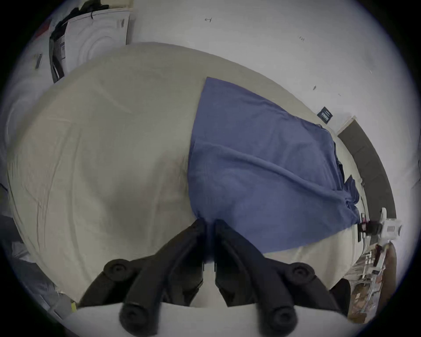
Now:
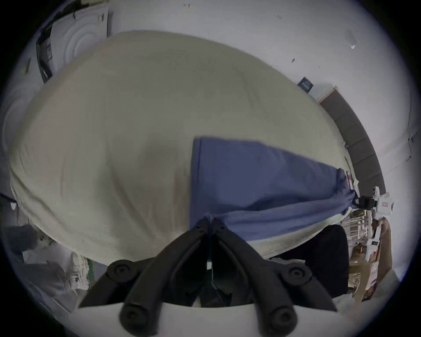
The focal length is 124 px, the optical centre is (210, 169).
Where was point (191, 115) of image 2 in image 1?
[182, 187]
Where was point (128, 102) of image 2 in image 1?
[103, 152]
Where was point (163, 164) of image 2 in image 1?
hidden
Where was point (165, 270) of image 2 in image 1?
on the gripper
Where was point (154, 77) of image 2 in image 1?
[146, 110]
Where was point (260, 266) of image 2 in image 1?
on the gripper
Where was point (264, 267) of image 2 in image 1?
on the gripper
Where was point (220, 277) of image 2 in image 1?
on the gripper
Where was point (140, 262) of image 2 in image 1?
on the gripper
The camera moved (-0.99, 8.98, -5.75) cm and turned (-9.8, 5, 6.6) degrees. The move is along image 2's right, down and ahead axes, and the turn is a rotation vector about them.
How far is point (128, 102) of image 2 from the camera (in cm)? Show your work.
In image 1: (103, 152)
Lens distortion: too large to triangulate
Depth by eye ~ 16.2 cm
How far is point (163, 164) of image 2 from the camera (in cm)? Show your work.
In image 1: hidden, so can't triangulate
Depth by eye ~ 14.9 cm
